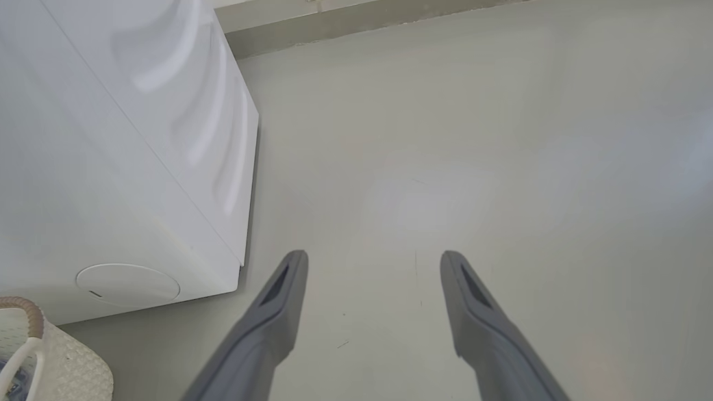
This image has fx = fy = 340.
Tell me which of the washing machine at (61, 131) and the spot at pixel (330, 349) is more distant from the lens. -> the spot at pixel (330, 349)
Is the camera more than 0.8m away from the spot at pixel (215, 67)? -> no
